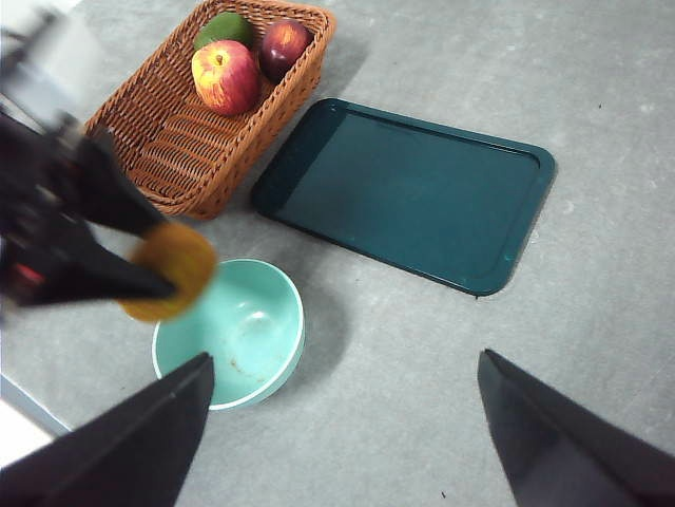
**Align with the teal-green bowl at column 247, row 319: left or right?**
left

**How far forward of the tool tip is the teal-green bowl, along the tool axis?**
27.1 cm

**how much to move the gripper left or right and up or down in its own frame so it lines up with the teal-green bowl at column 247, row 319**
8.9 cm to the left / 13.8 cm down

